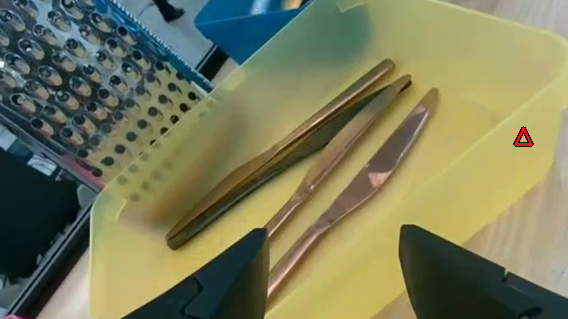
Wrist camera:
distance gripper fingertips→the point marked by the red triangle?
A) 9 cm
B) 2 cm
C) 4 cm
A

